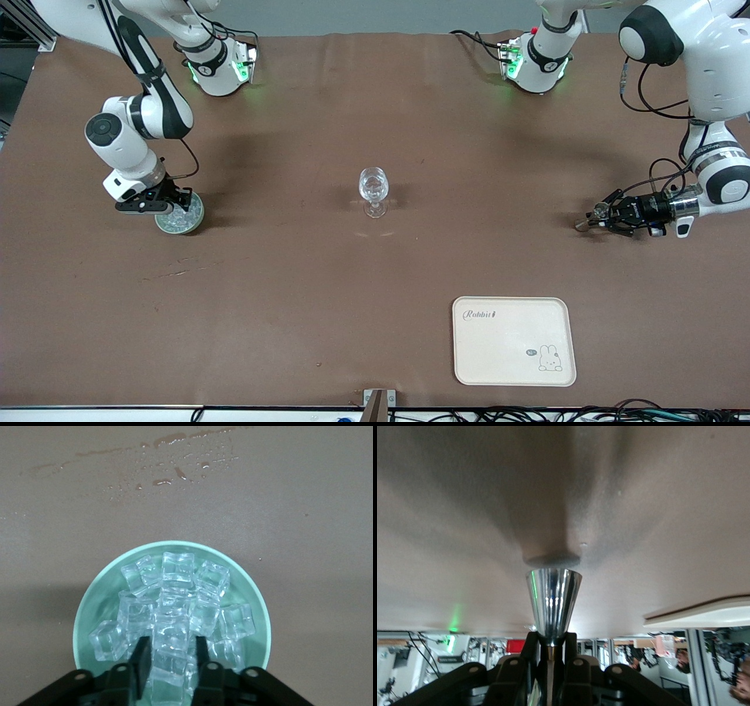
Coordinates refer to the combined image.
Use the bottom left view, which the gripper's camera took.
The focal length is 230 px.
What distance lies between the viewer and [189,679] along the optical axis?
0.17 metres

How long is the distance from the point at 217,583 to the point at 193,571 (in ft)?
0.07

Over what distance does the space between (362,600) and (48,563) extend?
0.962 feet

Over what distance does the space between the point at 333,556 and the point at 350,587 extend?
34mm

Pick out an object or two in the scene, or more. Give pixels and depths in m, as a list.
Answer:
- ice (175, 602): 0.170 m

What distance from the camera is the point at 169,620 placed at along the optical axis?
0.17 meters

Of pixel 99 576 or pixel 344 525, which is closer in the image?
pixel 99 576

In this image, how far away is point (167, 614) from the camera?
168 millimetres

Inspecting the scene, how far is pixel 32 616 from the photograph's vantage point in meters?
0.20

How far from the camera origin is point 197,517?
0.670 feet

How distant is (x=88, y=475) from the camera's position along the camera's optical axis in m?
0.20

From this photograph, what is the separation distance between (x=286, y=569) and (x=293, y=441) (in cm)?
11.9

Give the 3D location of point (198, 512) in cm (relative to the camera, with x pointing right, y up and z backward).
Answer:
(1.0, 5.0, -20.4)

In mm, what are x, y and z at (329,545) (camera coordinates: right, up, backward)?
(134, 20, -212)

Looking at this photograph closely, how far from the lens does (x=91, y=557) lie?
199 millimetres

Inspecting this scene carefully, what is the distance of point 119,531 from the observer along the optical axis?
0.20m

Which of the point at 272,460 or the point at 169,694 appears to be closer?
the point at 169,694

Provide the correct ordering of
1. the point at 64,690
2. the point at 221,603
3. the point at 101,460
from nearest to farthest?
the point at 64,690, the point at 221,603, the point at 101,460
